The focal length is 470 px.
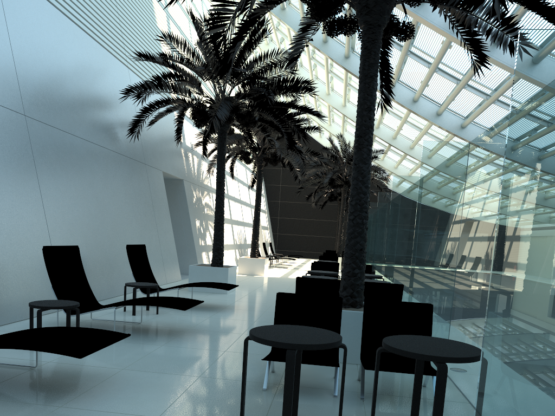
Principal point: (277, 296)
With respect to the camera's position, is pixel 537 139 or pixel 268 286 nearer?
pixel 537 139

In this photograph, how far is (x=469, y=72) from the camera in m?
12.6

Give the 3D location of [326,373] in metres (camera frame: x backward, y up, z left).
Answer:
(-5.24, -0.86, -0.54)

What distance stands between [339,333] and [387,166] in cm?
2580

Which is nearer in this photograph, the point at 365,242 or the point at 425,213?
the point at 425,213

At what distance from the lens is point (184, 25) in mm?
18954

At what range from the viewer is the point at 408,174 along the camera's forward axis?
28.6 metres

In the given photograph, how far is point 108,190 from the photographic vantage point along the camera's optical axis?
10.4 metres

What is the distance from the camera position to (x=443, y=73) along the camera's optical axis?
13.7m

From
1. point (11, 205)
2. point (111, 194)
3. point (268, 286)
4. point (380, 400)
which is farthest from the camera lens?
point (268, 286)

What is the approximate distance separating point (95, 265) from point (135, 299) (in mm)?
2883

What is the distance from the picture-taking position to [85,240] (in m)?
9.16

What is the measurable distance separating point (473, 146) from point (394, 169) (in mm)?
24784

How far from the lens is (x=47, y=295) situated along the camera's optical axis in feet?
25.4

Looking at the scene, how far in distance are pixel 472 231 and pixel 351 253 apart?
5.12ft

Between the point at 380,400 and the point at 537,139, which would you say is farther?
the point at 380,400

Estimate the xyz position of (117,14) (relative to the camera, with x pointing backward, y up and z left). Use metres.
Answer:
(-12.32, 7.33, 4.18)

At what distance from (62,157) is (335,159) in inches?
642

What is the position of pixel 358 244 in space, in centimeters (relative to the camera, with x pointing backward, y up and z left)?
(-600, 66, -103)

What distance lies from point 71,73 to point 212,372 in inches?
306

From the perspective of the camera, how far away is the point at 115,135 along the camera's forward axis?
36.7 ft

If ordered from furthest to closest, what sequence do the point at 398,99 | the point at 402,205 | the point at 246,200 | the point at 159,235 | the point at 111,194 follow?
the point at 246,200 → the point at 398,99 → the point at 159,235 → the point at 111,194 → the point at 402,205

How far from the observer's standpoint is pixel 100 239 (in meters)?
9.73
